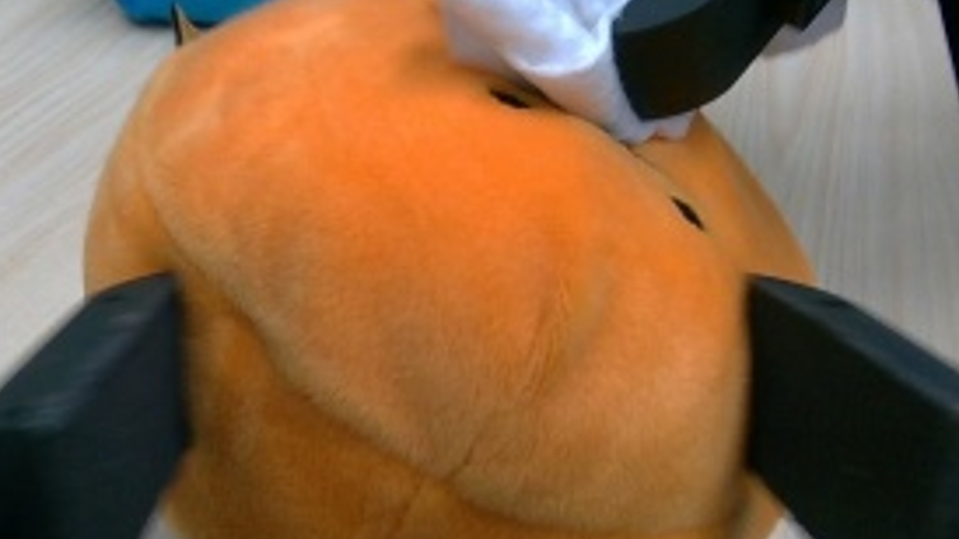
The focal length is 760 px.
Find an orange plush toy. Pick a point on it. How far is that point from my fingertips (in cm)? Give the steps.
Where the fingertips would meet: pixel (456, 316), depth ~ 11.4 cm
Orange plush toy: pixel (467, 502), depth ~ 7.4 cm
Ahead = object depth - fingertip depth = 7.4 - 11.4 = -4.0 cm
Right of the fingertips ~ -0.2 cm
Down from the fingertips ~ 1.5 cm
Total distance = sqrt(ahead**2 + right**2 + down**2) = sqrt((-4.0)**2 + (-0.2)**2 + 1.5**2) = 4.3 cm
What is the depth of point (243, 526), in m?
0.083
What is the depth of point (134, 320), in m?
0.074
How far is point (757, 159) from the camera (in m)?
0.260
